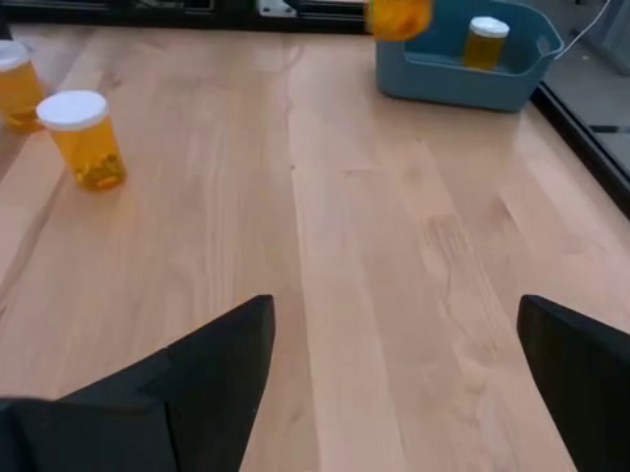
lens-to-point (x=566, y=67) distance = 2.497 meters.
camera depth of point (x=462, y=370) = 0.259 meters.
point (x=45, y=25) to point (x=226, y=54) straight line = 0.234 meters.
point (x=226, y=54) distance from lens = 0.537 meters.
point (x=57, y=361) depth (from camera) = 0.261 meters.
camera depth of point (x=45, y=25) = 0.564 meters.
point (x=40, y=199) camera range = 0.352 meters.
